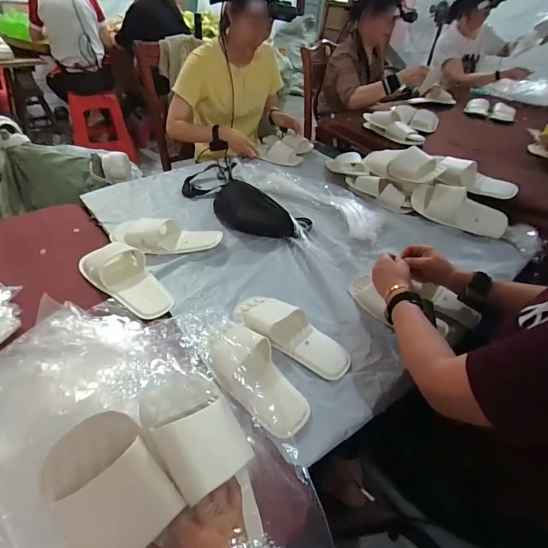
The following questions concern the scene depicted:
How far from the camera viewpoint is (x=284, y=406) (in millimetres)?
585

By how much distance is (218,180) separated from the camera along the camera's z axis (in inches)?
42.13

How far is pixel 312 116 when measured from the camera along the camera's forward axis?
1627 millimetres

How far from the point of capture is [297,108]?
7.755ft

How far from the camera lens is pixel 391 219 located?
3.375ft

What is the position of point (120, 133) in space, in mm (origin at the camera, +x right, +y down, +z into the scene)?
(-951, -868, 2154)

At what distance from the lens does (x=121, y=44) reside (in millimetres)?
2043

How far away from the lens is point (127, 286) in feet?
2.405

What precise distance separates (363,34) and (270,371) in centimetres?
151.2

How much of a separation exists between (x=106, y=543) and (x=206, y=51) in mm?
1269

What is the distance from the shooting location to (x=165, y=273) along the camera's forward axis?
0.789m

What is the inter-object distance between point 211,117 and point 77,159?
18.73 inches

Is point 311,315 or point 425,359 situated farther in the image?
point 311,315

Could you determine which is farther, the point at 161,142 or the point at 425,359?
the point at 161,142

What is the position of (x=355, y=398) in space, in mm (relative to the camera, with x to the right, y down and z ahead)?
(143, 217, 606)

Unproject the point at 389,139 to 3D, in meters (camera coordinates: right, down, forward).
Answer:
(0.380, -0.443, 1.144)

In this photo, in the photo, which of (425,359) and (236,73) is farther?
(236,73)

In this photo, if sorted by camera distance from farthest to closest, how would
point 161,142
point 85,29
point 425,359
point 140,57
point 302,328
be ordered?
1. point 85,29
2. point 161,142
3. point 140,57
4. point 302,328
5. point 425,359

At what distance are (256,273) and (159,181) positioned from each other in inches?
19.31

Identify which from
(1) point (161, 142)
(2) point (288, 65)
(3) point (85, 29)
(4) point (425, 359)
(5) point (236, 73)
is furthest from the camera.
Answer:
(2) point (288, 65)

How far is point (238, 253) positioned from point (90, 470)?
1.872 ft

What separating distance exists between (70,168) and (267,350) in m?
0.985

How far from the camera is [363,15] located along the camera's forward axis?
4.720ft
